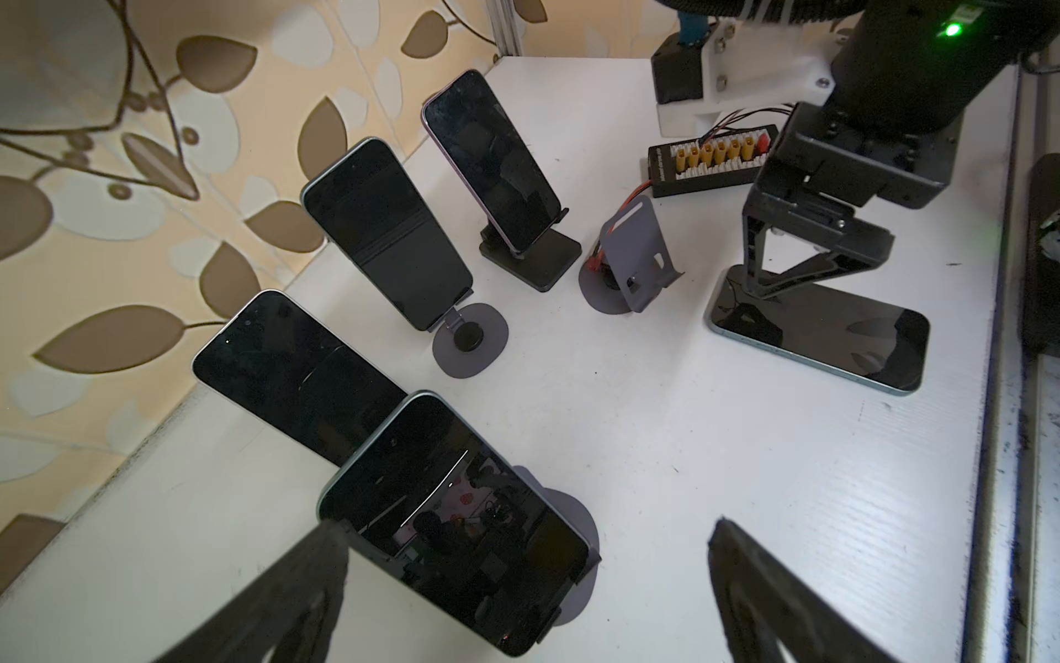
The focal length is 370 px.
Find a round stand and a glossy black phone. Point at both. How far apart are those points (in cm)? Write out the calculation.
Round stand: at (483, 337), depth ≈ 39.1 cm
Glossy black phone: at (277, 364), depth ≈ 25.4 cm
Gap across the image ≈ 12.6 cm
Depth gap = 39.1 - 25.4 = 13.7 cm
Distance = √(gap across the image² + depth gap²) = √(12.6² + 13.7²) = 18.6 cm
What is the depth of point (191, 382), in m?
0.49
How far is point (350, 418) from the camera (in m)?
0.28
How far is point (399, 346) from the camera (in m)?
0.42
